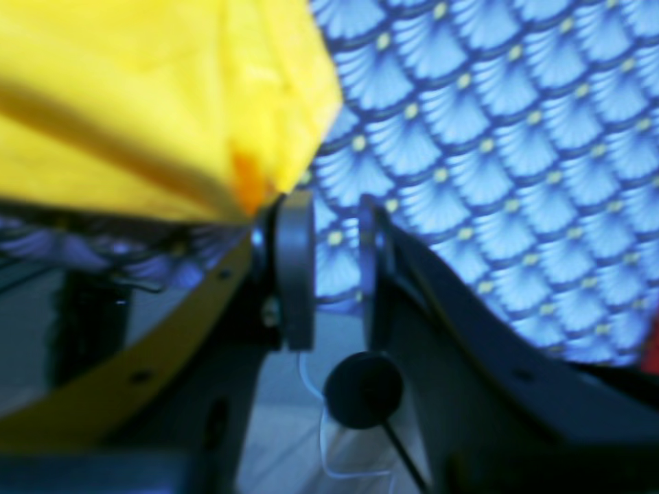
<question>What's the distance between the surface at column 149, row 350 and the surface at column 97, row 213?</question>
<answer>92 millimeters</answer>
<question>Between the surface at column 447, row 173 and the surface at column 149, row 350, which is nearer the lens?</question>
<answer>the surface at column 149, row 350</answer>
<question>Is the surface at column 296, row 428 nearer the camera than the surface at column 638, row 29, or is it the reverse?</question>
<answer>the surface at column 638, row 29</answer>
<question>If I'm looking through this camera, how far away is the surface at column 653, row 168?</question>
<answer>185 millimeters</answer>
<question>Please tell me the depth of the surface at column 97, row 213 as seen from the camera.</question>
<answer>134 millimeters</answer>
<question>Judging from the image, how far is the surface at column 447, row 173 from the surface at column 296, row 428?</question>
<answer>921 millimeters</answer>
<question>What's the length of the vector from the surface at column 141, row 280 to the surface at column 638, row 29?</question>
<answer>244 millimeters</answer>
